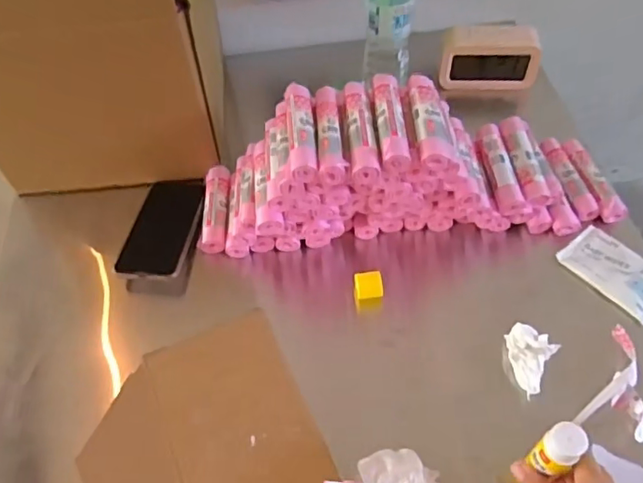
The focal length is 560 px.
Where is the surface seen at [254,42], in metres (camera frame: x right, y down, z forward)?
(-0.109, -0.324, 0.915)

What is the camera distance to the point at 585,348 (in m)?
0.66

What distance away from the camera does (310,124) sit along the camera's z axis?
595 mm

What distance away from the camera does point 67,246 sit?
0.71m

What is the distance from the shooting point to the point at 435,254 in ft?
2.47

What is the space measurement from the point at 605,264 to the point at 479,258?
149 mm

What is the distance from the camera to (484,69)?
84.5 centimetres

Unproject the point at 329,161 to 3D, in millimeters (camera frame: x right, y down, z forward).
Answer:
(8, -81, 569)

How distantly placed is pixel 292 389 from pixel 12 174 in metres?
0.46

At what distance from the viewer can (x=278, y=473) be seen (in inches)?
21.46

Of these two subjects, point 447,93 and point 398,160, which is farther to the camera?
point 447,93

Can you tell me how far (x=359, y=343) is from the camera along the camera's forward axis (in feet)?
2.72

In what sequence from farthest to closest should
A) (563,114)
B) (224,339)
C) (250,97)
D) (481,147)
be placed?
(250,97) > (563,114) > (481,147) > (224,339)

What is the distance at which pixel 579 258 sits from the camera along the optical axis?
68.6 cm

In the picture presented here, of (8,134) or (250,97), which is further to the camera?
(250,97)

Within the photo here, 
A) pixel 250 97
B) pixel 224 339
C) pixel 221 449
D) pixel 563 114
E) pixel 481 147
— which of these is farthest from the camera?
pixel 250 97

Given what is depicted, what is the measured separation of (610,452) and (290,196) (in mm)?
410

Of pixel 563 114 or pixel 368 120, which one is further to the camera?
pixel 563 114

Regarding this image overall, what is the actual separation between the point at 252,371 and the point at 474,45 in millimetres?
556

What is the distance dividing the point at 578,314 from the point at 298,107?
1.335ft

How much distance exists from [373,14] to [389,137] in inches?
9.80

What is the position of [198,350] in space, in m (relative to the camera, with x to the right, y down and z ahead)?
(-0.141, 0.124, 0.635)

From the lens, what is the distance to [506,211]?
667mm
